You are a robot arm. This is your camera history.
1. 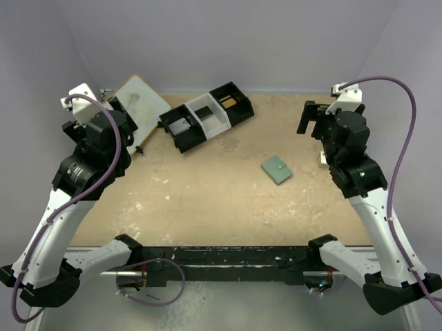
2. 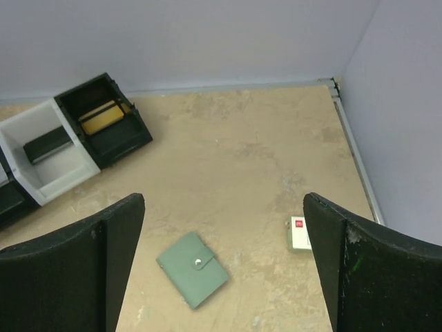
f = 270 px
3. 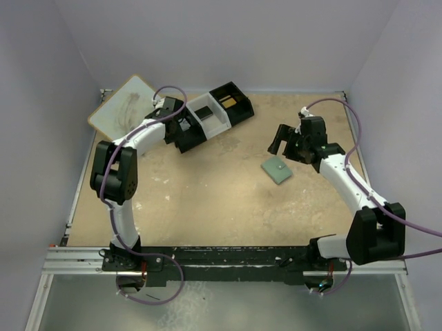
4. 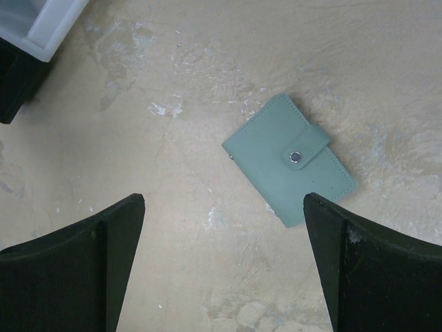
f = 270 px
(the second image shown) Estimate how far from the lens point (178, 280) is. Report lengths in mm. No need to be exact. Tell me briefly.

Point (178, 280) appears at a camera distance of 447 mm.

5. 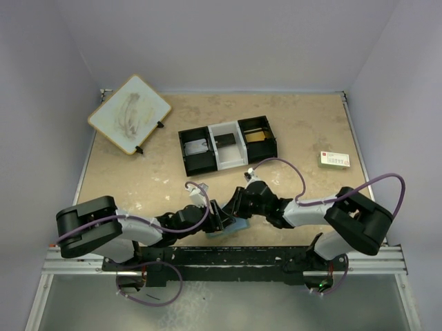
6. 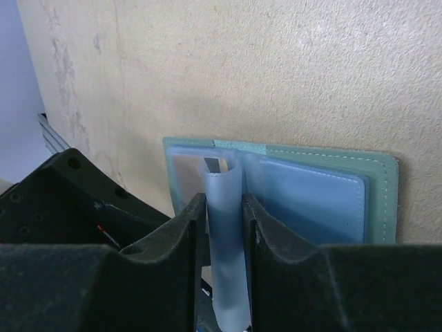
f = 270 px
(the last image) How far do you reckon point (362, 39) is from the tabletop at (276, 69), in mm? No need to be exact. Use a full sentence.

The distance separating point (362, 39) and the tabletop at (276, 69) is roughly 38 mm.

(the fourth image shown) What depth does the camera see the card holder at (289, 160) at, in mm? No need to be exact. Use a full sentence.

The estimated depth of the card holder at (289, 160) from the camera is 240 mm.

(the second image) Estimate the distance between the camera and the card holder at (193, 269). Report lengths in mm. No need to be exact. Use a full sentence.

From the lens, the card holder at (193, 269) is about 454 mm away.

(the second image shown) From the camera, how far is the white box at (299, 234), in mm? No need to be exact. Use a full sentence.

In camera coordinates, the white box at (299, 234) has a depth of 463 mm.

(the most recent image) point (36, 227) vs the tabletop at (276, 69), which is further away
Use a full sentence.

Of point (36, 227) and the tabletop at (276, 69), the one sitting further away is point (36, 227).

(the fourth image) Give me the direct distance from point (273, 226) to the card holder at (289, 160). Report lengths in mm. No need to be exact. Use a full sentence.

The actual distance between point (273, 226) and the card holder at (289, 160) is close to 79 mm.

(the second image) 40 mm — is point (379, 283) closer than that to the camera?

Nope

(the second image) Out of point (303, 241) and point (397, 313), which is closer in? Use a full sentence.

Out of point (303, 241) and point (397, 313), closest to the camera is point (397, 313).

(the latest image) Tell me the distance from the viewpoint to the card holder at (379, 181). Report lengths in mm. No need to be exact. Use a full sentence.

Relative to the camera, the card holder at (379, 181) sits at a depth of 102 mm.

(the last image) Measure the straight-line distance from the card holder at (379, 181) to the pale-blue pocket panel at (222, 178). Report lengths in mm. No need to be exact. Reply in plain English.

Straight-line distance, the card holder at (379, 181) to the pale-blue pocket panel at (222, 178): 65 mm.

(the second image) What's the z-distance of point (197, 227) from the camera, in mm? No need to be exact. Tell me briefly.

Point (197, 227) is at a depth of 505 mm.

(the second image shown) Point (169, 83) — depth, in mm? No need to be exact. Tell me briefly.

The scene depth at point (169, 83) is 657 mm.

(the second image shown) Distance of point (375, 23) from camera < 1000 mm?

Yep

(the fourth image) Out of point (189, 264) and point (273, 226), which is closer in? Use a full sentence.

Comparing how far point (189, 264) and point (273, 226) are from the camera, the nearer is point (273, 226).

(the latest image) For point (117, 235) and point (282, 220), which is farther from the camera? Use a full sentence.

Between point (117, 235) and point (282, 220), the one lying at greater depth is point (117, 235).

